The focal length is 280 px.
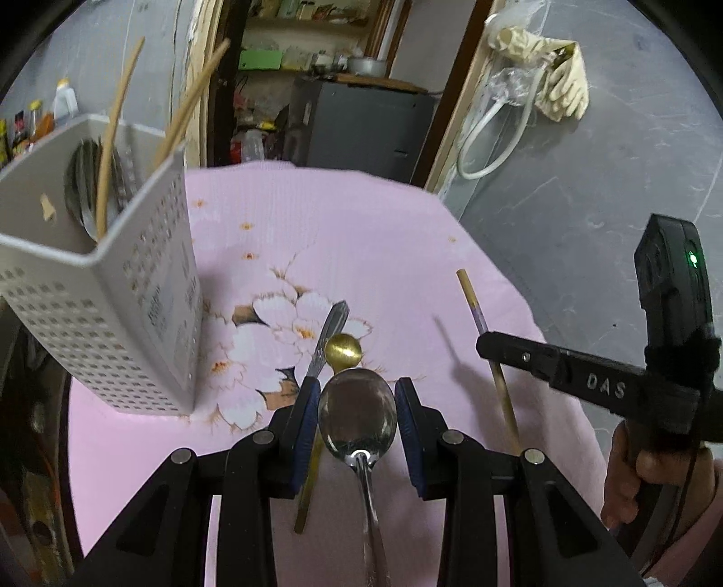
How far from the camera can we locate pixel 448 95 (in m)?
0.611

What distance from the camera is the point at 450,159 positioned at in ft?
2.314

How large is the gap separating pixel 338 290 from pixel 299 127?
3.615 feet

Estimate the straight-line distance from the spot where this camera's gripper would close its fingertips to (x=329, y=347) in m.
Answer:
0.076

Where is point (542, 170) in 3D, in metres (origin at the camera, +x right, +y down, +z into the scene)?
(0.481, -0.377, 0.534)

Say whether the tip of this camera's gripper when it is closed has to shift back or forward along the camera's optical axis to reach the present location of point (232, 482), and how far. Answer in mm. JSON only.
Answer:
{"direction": "back", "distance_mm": 74}

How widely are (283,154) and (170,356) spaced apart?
60.19 inches

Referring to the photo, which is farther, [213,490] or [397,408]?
[397,408]

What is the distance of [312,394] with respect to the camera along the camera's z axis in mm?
110

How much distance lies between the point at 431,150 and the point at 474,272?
0.638 meters

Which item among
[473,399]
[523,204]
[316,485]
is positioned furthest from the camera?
[523,204]

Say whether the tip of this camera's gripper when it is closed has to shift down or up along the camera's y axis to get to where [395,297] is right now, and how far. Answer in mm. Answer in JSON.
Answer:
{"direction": "up", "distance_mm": 51}

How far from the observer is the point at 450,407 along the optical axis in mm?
202

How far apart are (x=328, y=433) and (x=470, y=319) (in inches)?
8.41

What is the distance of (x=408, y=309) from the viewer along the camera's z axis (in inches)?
10.11

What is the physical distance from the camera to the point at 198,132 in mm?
466

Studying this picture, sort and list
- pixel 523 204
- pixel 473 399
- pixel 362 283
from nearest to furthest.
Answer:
pixel 473 399, pixel 362 283, pixel 523 204

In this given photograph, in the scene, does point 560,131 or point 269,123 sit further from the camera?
point 269,123

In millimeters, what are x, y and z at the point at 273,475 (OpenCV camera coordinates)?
(-24, 46, 67)

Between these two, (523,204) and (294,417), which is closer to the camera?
(294,417)

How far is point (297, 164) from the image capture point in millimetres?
1076

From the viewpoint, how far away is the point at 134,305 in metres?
0.081

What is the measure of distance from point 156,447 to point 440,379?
0.718ft

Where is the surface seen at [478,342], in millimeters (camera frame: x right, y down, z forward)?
(79, 19, 169)

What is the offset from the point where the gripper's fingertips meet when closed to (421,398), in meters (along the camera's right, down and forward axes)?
(0.049, 0.030, 0.071)

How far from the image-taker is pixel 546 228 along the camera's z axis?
0.566m
